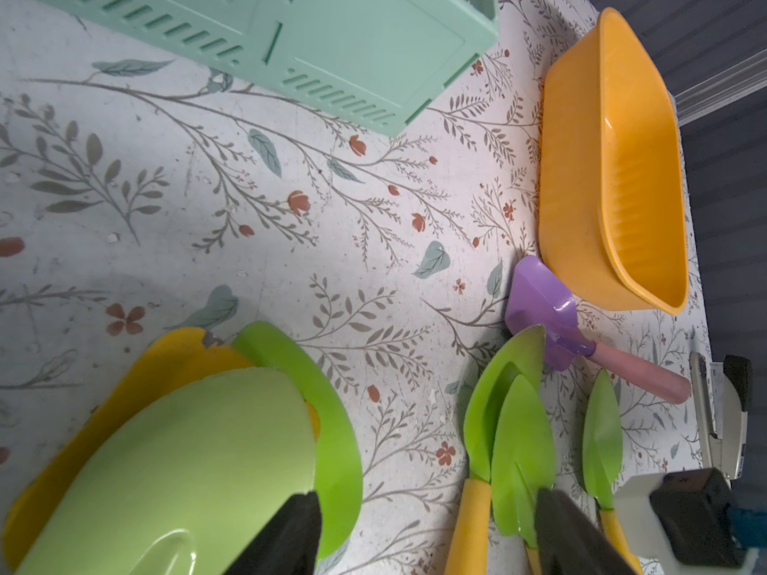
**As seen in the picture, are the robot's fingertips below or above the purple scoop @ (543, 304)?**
Below.

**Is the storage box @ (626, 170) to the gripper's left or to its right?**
right

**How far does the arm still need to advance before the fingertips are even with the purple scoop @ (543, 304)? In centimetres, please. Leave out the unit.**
19.5

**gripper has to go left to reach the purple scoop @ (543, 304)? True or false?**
False.

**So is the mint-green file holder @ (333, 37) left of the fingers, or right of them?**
left

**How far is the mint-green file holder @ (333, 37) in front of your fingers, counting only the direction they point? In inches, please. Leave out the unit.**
4.8

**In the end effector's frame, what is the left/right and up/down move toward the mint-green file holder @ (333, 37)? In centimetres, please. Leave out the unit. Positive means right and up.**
[-3.8, 11.5]

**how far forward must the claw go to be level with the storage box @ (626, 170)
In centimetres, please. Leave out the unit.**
36.8

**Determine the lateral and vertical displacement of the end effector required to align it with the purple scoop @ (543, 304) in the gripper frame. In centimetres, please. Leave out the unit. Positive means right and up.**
[9.7, -4.0]

